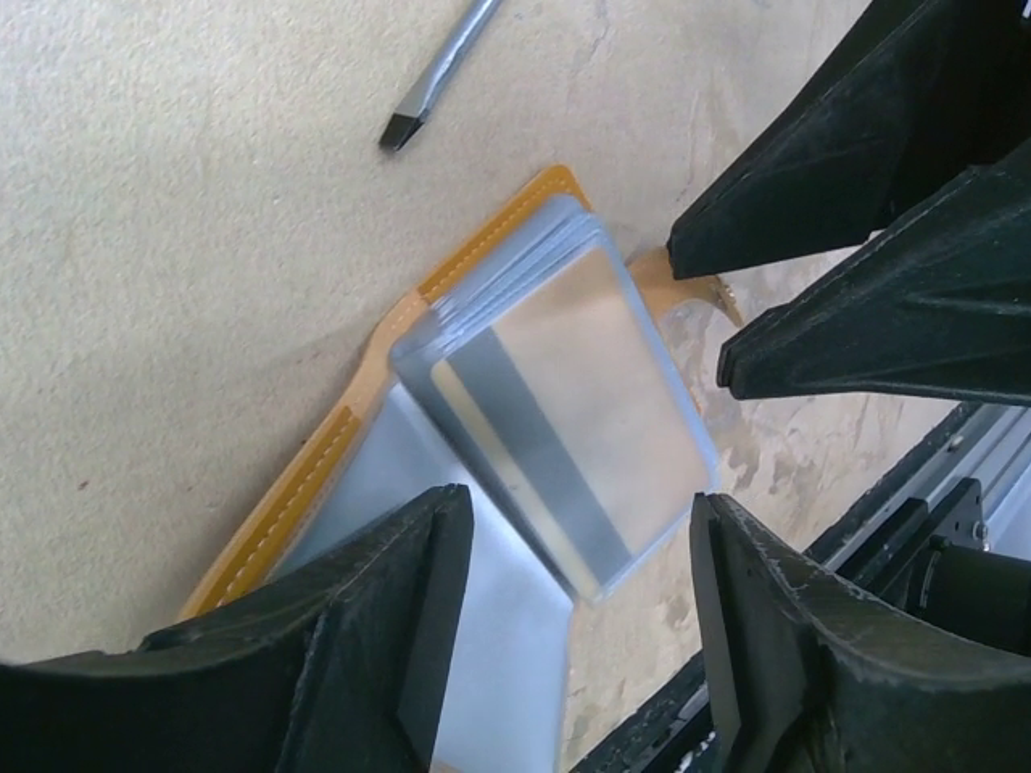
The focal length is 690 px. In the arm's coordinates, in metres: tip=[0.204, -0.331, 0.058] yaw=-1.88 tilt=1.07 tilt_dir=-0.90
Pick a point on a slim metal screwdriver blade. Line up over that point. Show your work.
Slim metal screwdriver blade: pixel (413, 108)
Going straight down, the gripper lands at: (492, 488)
Offset right in the image ≈ -0.017 m
Offset up in the image ≈ 0.090 m
Image right, in the arm's axes = (cos(yaw), sin(yaw)) = (cos(-1.88), sin(-1.88)) = (-0.304, -0.953)
Image up, in the arm's axes = (-sin(yaw), cos(yaw)) = (0.953, -0.304)
Move = offset right × image right + offset up × image up = -0.017 × (-0.304, -0.953) + 0.090 × (0.953, -0.304) = (0.091, -0.011) m
New position = tip + move = (0.204, -0.331) + (0.091, -0.011) = (0.295, -0.342) m
Distance to move = √(0.091² + (-0.011)²) = 0.092 m
Already lined up (within 0.02 m)? 0.092 ≥ 0.02, so no
